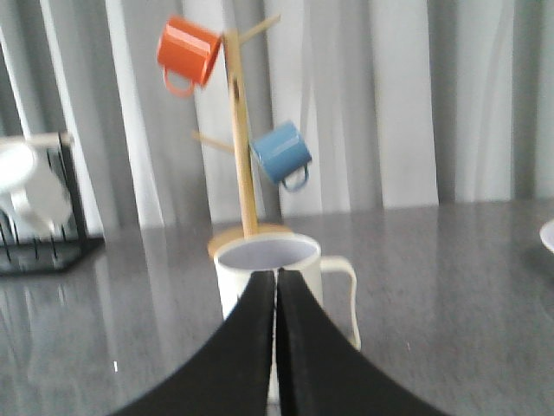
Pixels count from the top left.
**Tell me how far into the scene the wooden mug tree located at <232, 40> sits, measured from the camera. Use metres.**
The wooden mug tree located at <232, 40> sits about 0.566 m away.

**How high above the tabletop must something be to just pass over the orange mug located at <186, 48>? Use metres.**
It reaches 0.312 m.

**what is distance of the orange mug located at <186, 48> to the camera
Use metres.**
Close to 0.546 m.

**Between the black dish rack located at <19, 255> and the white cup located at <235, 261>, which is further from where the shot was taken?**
The black dish rack sits farther back.

